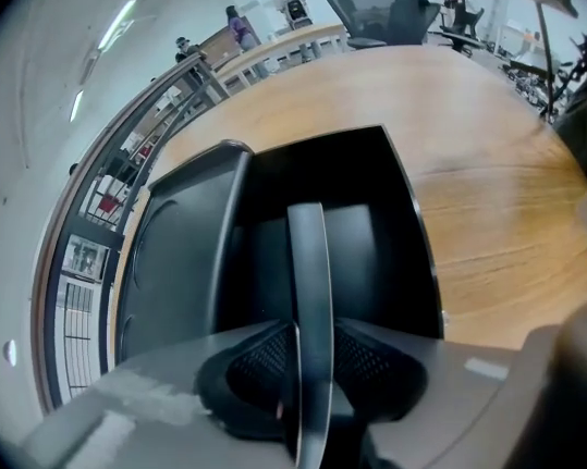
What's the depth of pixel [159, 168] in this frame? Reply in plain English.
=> Looks like 366 millimetres.
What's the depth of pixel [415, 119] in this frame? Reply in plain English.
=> Looks like 145 millimetres.
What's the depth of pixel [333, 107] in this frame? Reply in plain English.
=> Looks like 201 millimetres.
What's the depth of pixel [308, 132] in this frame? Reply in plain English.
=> Looks like 196 millimetres.
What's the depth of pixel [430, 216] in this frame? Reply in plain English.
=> Looks like 112 millimetres.
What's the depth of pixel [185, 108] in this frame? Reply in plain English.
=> Looks like 675 millimetres.
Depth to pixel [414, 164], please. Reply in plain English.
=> It's roughly 130 millimetres from the lens.
